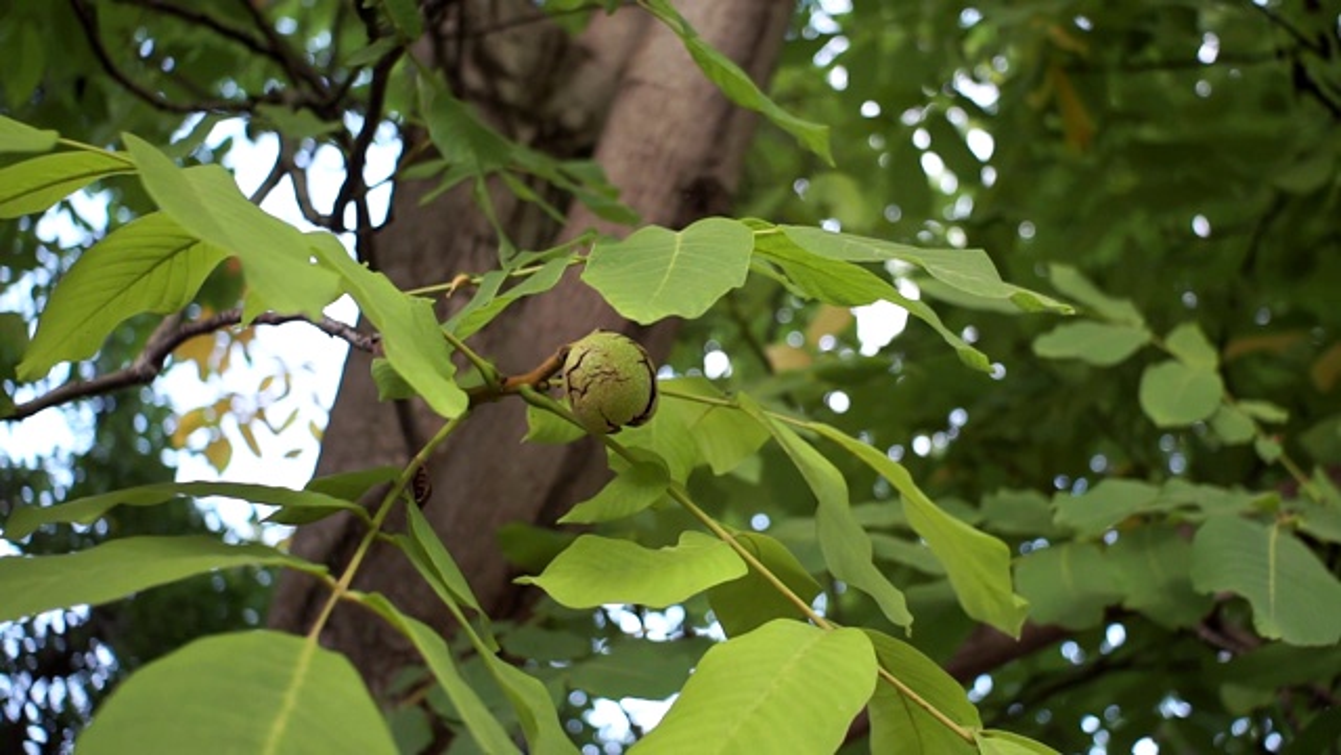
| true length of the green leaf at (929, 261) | 140 mm |
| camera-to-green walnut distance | 1011 mm |
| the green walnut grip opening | 42 mm |
